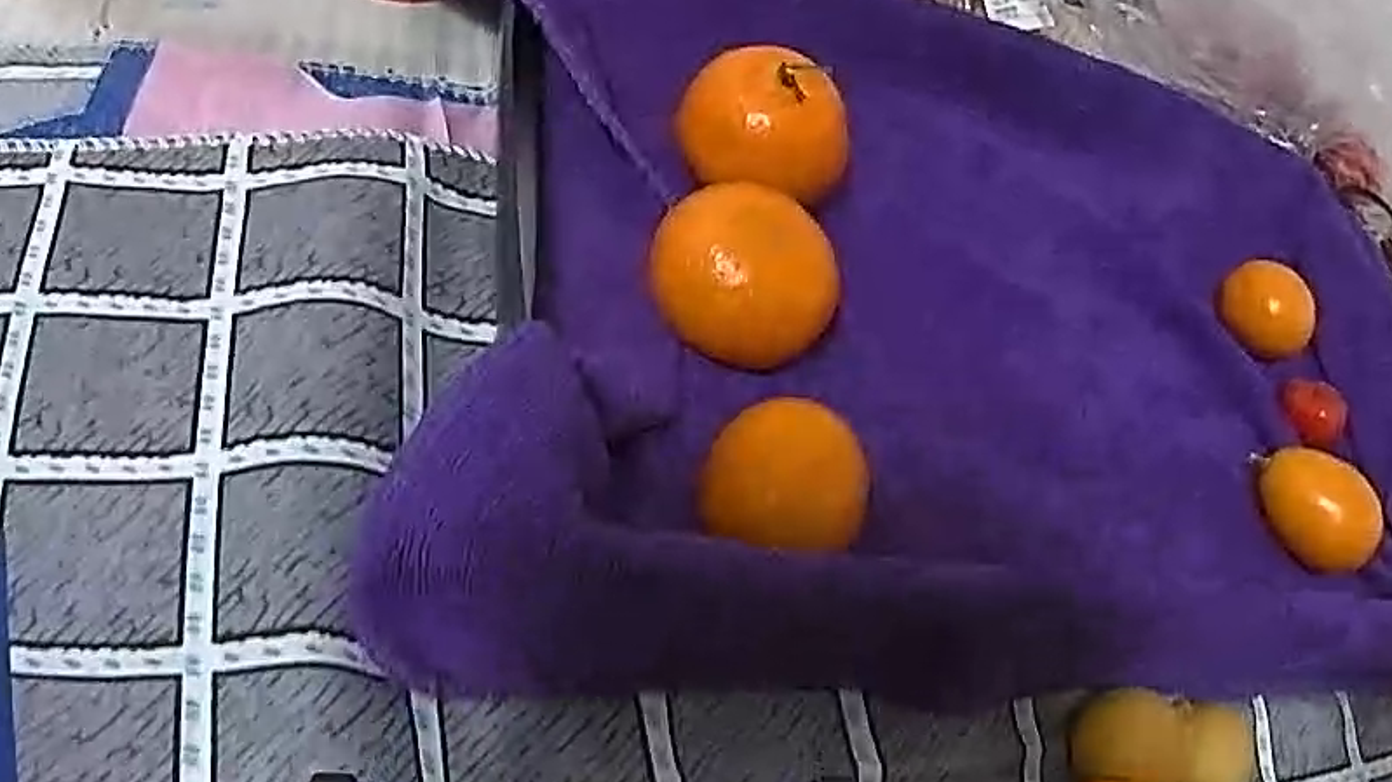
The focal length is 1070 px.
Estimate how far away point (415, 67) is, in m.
0.263
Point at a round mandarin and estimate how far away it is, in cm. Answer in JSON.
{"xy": [741, 267], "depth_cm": 21.1}
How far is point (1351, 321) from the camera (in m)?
0.314
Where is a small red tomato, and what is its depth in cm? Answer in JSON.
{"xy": [1312, 410], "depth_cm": 27.4}
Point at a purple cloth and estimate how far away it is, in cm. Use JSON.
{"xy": [1060, 417], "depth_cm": 25.7}
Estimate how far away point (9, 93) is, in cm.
22.0
